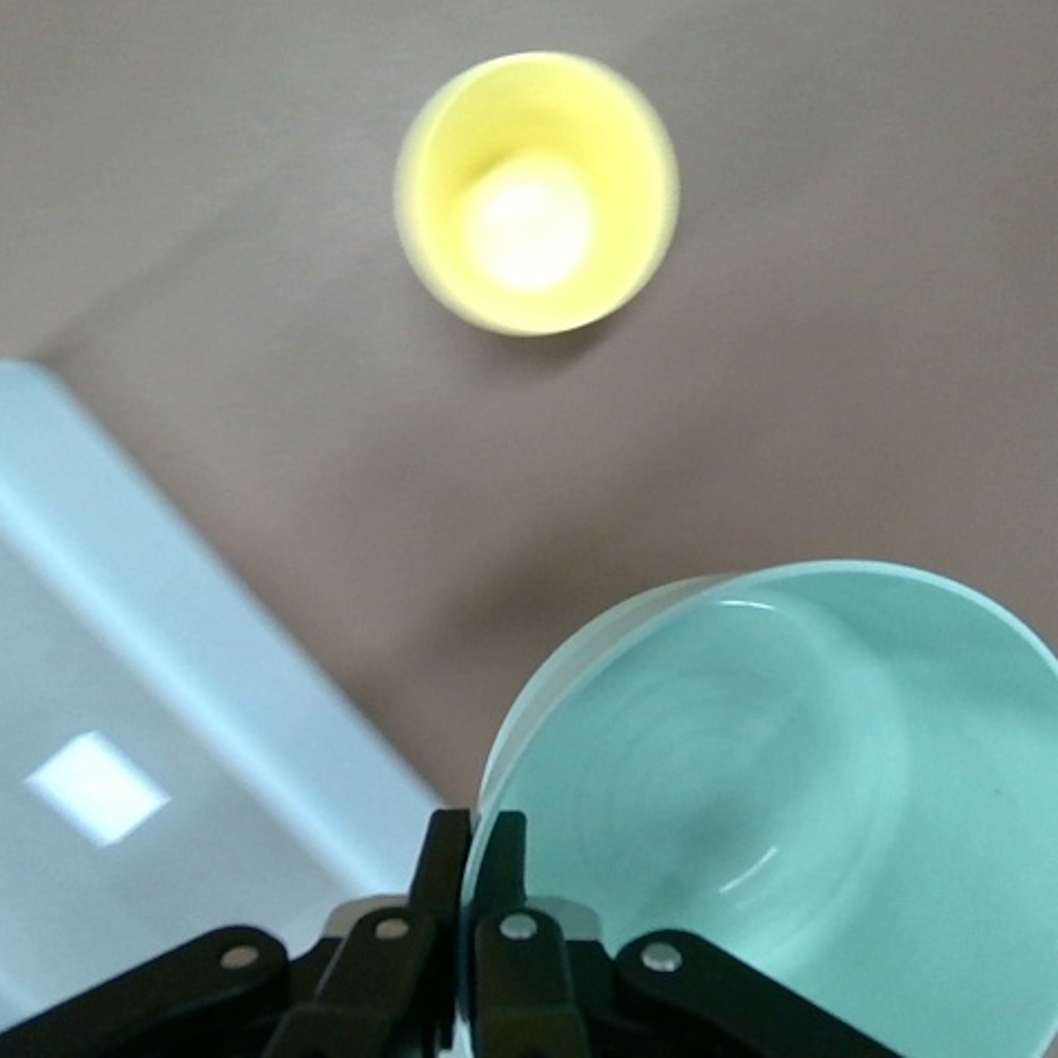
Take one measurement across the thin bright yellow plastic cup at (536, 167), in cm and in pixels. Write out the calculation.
Real span ≈ 8.6 cm
Opposite edges: (536, 52), (536, 333)
Apparent span = 333 - 52 = 281 px
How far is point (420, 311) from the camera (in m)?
0.327
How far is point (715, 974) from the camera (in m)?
0.106
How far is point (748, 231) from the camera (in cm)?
32.5
